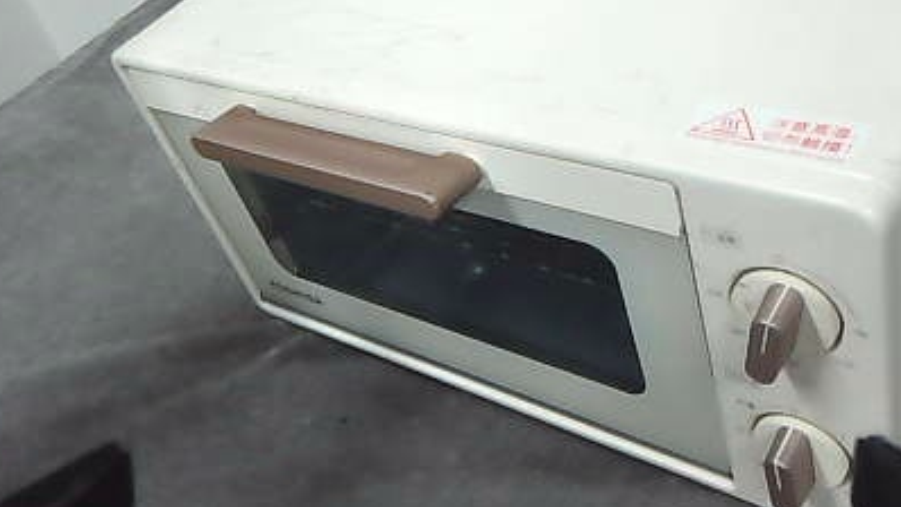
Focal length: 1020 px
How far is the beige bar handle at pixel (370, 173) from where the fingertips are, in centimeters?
26cm
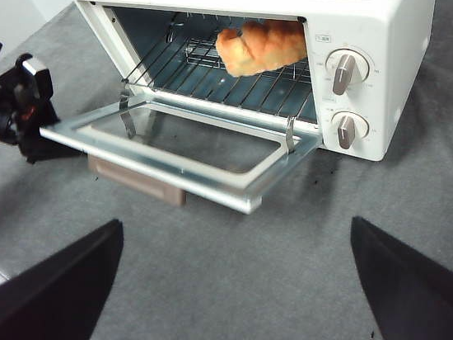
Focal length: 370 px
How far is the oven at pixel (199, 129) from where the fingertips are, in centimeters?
41cm
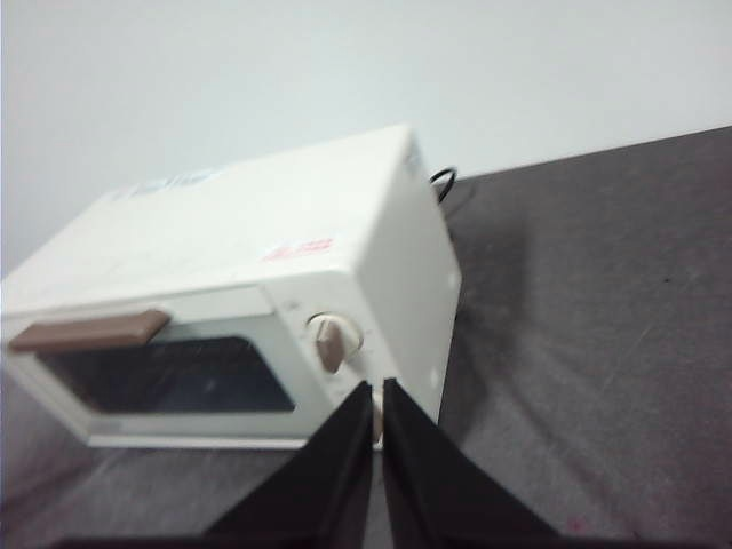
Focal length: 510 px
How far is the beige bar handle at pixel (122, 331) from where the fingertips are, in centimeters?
27cm
